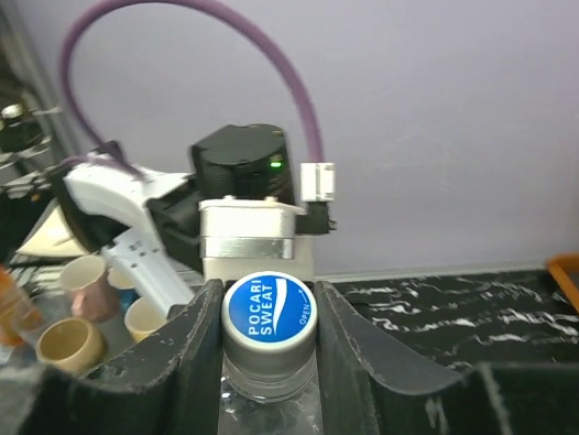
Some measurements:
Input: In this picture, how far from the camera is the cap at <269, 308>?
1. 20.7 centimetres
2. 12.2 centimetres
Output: 2. 12.2 centimetres
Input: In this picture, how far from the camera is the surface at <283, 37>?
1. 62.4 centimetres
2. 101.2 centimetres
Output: 1. 62.4 centimetres
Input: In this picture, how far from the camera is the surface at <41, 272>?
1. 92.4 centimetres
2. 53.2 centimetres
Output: 1. 92.4 centimetres
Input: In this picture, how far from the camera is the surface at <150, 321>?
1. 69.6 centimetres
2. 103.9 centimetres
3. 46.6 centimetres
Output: 1. 69.6 centimetres
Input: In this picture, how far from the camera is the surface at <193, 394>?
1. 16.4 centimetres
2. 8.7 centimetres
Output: 2. 8.7 centimetres
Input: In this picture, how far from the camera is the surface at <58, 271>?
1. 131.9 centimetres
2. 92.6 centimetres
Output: 2. 92.6 centimetres
